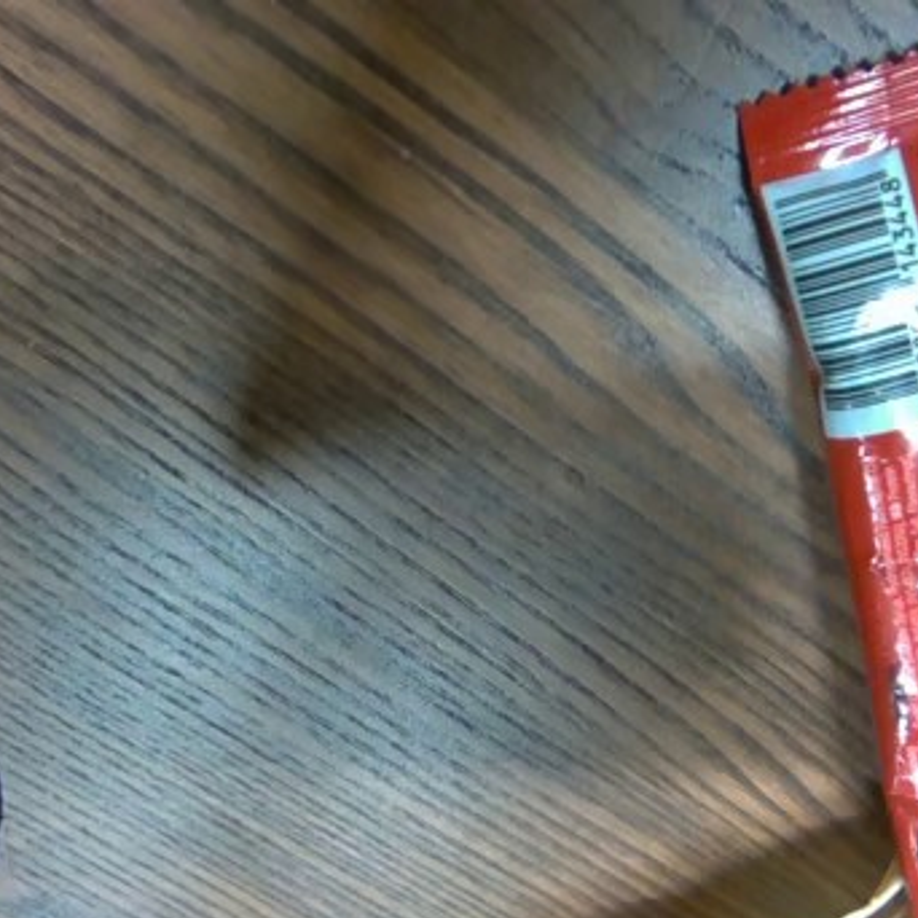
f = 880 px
With x growing to the right, is centre_x minus the white barcode's x greater than zero? Answer in JSON.
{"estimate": "no"}
Suppose I mirror this picture across its horizontal axis. Would the white barcode then appear on the left or right? Answer in JSON.
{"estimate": "right"}
